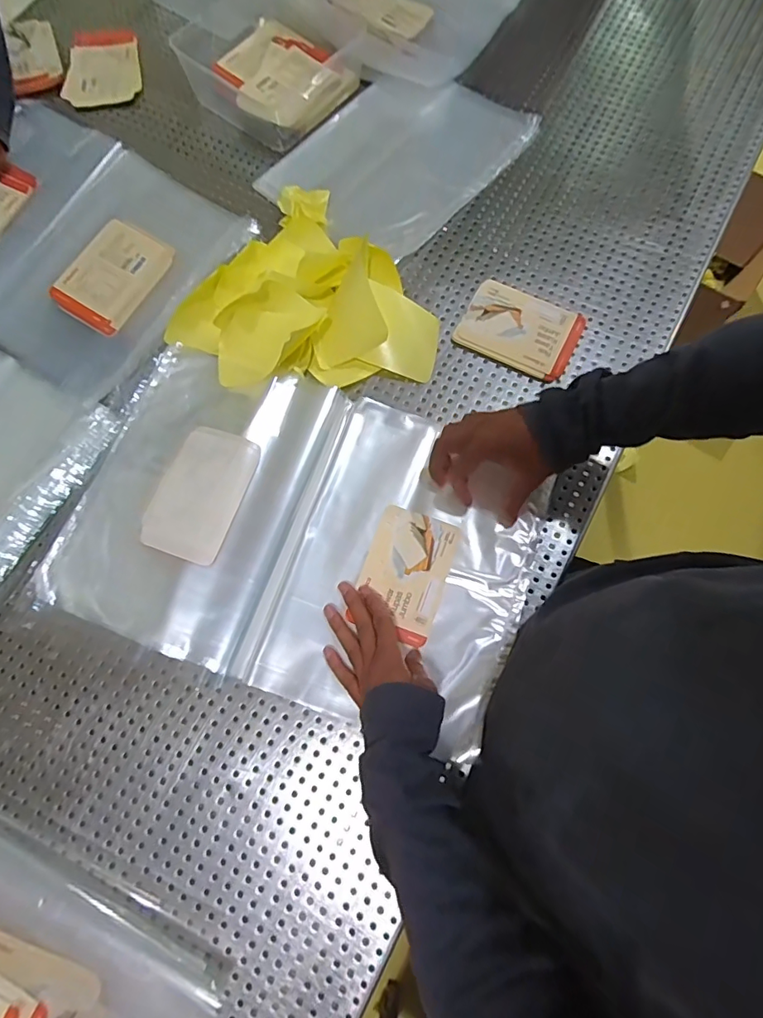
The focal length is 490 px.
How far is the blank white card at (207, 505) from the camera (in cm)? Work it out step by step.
Edge pixels: (226, 431), (170, 555)
Physical span ≈ 13.9 cm
Apparent span = sqrt((226 - 170)^2 + (555 - 431)^2) = 136 px
Distance from the camera = focal length * physical span / apparent span = 490 * 13.9 / 136 = 50.1 cm
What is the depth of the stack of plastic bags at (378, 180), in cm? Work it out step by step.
Edge pixels: (254, 187), (538, 119)
Physical span ≈ 38.2 cm
Apparent span = sqrt((538 - 254)^2 + (187 - 119)^2) = 292 px
Distance from the camera = focal length * physical span / apparent span = 490 * 38.2 / 292 = 64.1 cm
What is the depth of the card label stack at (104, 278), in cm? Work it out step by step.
Edge pixels: (147, 234), (76, 319)
Physical span ≈ 13.6 cm
Apparent span = sqrt((147 - 76)^2 + (319 - 234)^2) = 111 px
Distance from the camera = focal length * physical span / apparent span = 490 * 13.6 / 111 = 60.0 cm
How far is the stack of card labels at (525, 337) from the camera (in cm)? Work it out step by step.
Edge pixels: (467, 307), (572, 354)
Physical span ≈ 13.6 cm
Apparent span = sqrt((572 - 467)^2 + (354 - 307)^2) = 115 px
Distance from the camera = focal length * physical span / apparent span = 490 * 13.6 / 115 = 57.9 cm
